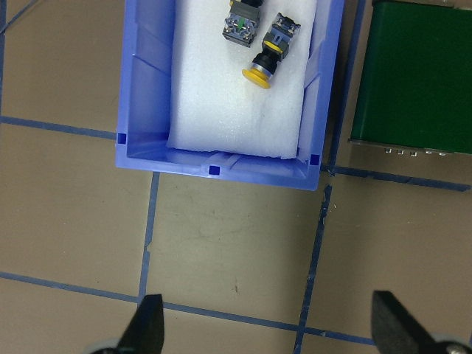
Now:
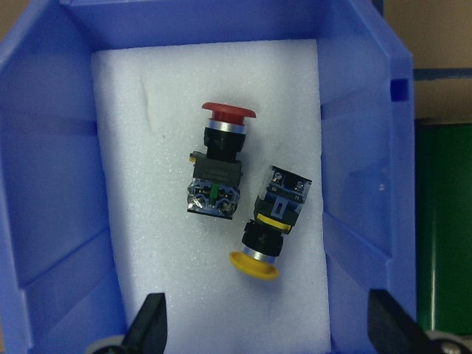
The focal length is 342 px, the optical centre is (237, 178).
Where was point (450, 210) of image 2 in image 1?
[384, 54]
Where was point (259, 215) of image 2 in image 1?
[264, 41]
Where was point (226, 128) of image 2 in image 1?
out of view
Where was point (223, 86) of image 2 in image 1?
out of view
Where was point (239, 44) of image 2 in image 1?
out of view
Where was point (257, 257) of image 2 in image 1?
[259, 68]
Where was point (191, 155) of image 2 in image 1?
[231, 0]
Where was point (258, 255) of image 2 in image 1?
[260, 68]
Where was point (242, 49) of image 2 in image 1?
out of view
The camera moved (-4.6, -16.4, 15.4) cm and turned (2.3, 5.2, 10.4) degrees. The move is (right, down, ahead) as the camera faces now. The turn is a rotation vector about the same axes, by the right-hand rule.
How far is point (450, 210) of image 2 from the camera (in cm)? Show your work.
Same point in image 1: (384, 54)
Lens distortion: small
Corrected for the turn = (384, 54) rotated by (-2.3, -5.2, -10.4) degrees = (325, 52)
Parallax in y = 52 - 210 = -158 px
Pixels from centre = 52 - 178 = -126 px
Depth = (focal length * move down - pixels from centre * move ahead) / parallax = (342 * (-16.4) - (-126) * 15.4) / (-158) = (-5608.8 - (-1940.4)) / (-158) = -3668.4 / (-158) = 23.2 cm
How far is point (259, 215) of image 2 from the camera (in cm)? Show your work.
Same point in image 1: (264, 41)
Lens distortion: small
Corrected for the turn = (264, 41) rotated by (-2.3, -5.2, -10.4) degrees = (209, 57)
Parallax in y = 57 - 215 = -158 px
Pixels from centre = 57 - 178 = -121 px
Depth = (focal length * move down - pixels from centre * move ahead) / parallax = (342 * (-16.4) - (-121) * 15.4) / (-158) = (-5608.8 - (-1863.4)) / (-158) = -3745.4 / (-158) = 23.7 cm
